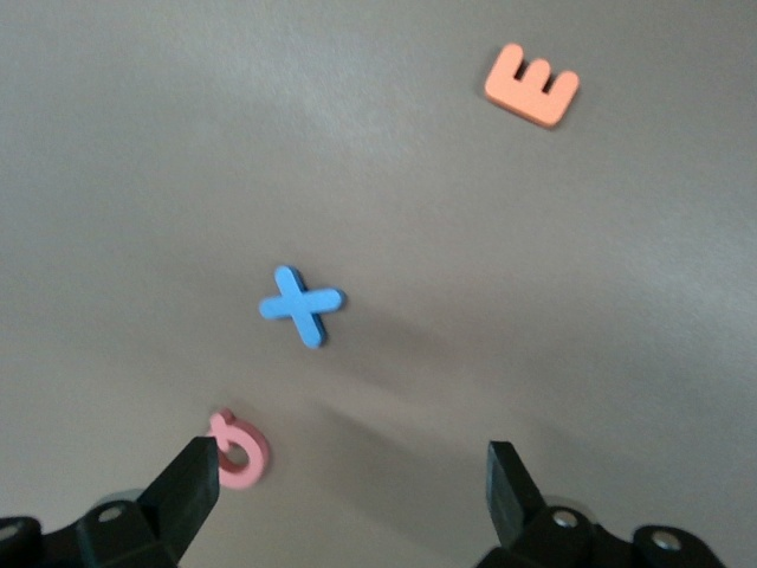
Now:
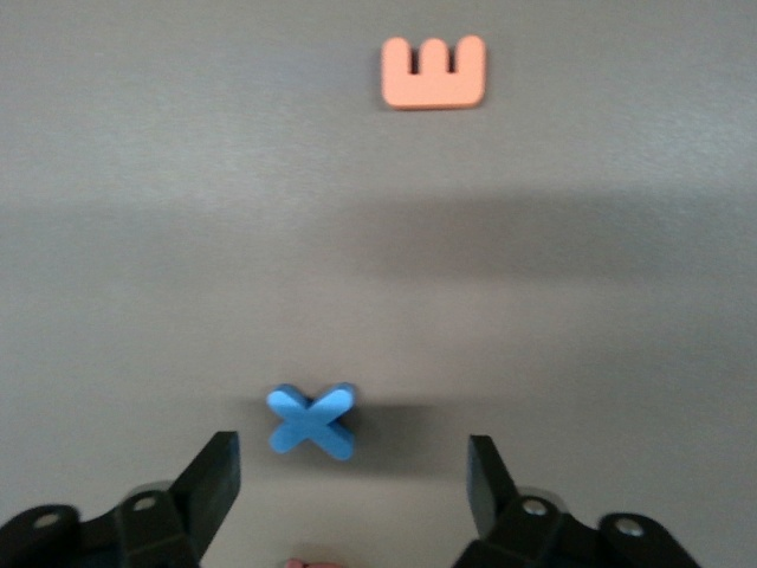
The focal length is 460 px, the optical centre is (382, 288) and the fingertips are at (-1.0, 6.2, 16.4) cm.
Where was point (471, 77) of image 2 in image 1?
[557, 103]
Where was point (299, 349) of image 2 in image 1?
[318, 245]
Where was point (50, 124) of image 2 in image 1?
out of view
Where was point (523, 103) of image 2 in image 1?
[586, 143]
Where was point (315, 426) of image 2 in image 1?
[302, 309]
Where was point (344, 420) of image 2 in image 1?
[325, 316]
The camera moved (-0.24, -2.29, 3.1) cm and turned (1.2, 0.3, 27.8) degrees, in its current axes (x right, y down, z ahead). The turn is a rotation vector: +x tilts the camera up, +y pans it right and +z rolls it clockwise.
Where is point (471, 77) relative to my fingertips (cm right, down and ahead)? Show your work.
In image 1: (557, 103)
Lens distortion: small
Without the rotation = (557, 103) rotated by (-1.2, -0.3, -27.8) degrees = (450, 55)
Disparity in y = 55 - 77 = -22 px
Pixels from centre = 55 - 288 = -233 px
Depth = (focal length * move down - pixels from centre * move ahead) / disparity = (460 * (-2.29) - (-233) * 3.1) / (-22) = (-1053.4 - (-722.3)) / (-22) = -331.1 / (-22) = 15.1 cm
Right of the camera = (x - centre x) * depth / focal length = (471 - 382) * 15.1 / 460 = 2.9 cm
Down from the camera = (y - centre y) * depth / focal length = (77 - 288) * 15.1 / 460 = -6.9 cm
From the fingertips = (right, down, depth) - fingertips = (2.9, -6.9, 15.1) - (-1.0, 6.2, 16.4) = (3.9, -13.1, -1.3) cm
Would closing now pinch that exact spot? no
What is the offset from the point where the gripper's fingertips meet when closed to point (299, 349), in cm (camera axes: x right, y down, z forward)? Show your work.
In image 1: (318, 245)
Lens distortion: small
Without the rotation = (318, 245) rotated by (-1.2, -0.3, -27.8) degrees = (305, 290)
Disparity in y = 290 - 349 = -59 px
Pixels from centre = 290 - 288 = 2 px
Depth = (focal length * move down - pixels from centre * move ahead) / disparity = (460 * (-2.29) - 2 * 3.1) / (-59) = (-1053.4 - 6.2) / (-59) = -1059.6 / (-59) = 18.0 cm
Right of the camera = (x - centre x) * depth / focal length = (299 - 382) * 18.0 / 460 = -3.2 cm
Down from the camera = (y - centre y) * depth / focal length = (349 - 288) * 18.0 / 460 = 2.4 cm
From the fingertips = (right, down, depth) - fingertips = (-3.2, 2.4, 18.0) - (-1.0, 6.2, 16.4) = (-2.2, -3.8, 1.6) cm
Would closing now pinch that exact spot? no
